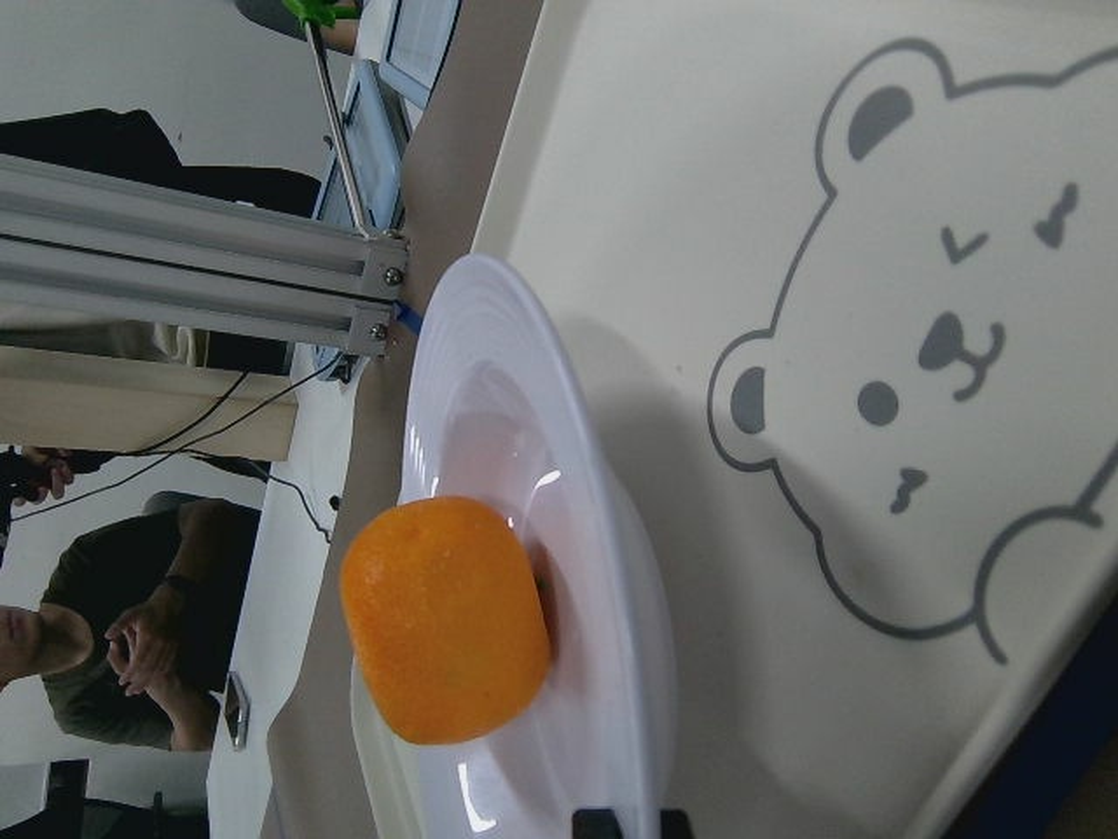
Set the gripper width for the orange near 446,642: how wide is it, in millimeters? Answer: That'd be about 50 mm.
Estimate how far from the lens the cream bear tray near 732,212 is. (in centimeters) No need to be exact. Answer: Its depth is about 22 cm.
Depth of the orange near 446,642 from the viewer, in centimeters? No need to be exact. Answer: Roughly 21 cm.
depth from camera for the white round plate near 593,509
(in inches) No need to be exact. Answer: 6 in from the camera.
